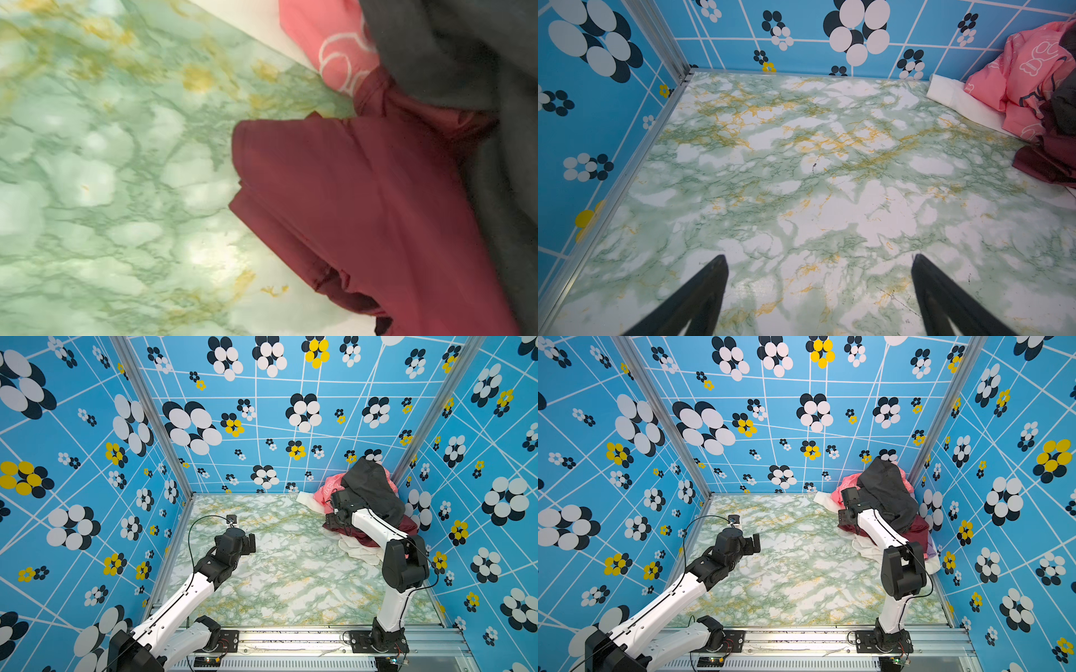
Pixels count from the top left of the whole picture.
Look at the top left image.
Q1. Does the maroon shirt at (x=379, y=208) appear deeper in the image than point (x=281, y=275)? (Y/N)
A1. N.

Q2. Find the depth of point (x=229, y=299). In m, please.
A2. Close to 0.197 m.

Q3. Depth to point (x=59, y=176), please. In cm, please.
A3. About 21.0 cm.

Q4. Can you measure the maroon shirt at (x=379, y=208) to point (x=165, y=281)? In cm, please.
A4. Close to 12.2 cm.

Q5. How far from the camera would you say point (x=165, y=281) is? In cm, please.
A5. 20.0 cm or so.

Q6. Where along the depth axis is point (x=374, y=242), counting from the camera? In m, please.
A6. It's about 0.132 m away.

